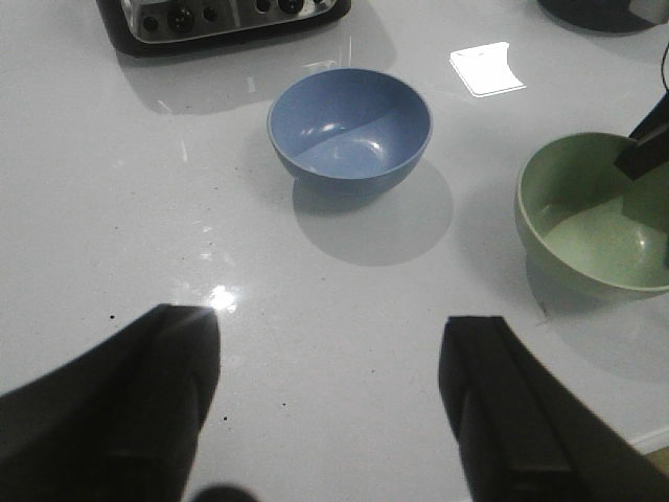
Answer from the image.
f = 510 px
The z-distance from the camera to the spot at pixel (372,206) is 0.436 meters.
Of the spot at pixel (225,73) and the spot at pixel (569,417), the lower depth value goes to the spot at pixel (569,417).
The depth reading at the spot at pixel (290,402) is 0.337 meters.
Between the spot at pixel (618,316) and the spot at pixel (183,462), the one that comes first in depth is the spot at pixel (183,462).
